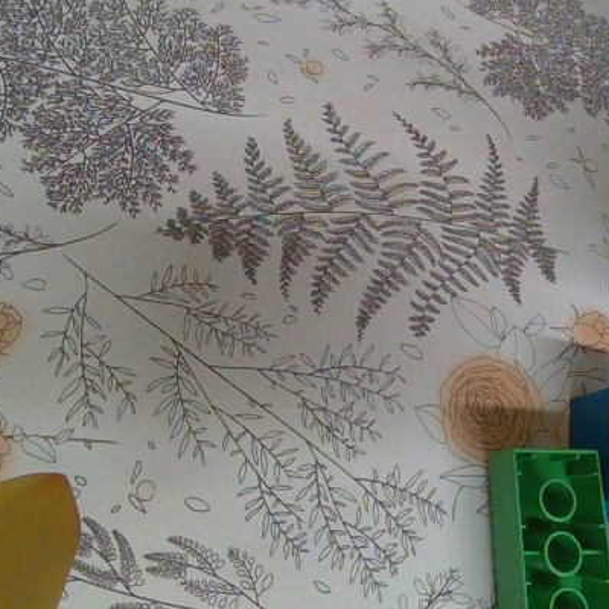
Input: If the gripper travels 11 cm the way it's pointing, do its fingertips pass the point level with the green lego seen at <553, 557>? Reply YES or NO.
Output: YES
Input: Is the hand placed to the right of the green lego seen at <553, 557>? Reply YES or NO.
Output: NO
